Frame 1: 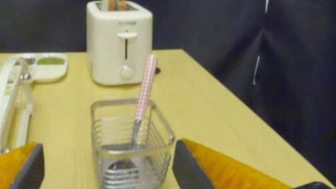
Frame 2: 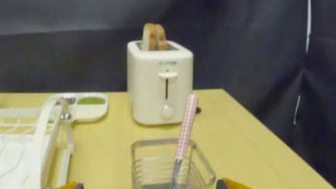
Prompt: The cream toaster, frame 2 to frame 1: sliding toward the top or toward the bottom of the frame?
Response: Toward the top.

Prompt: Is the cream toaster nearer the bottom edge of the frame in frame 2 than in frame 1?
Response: Yes.

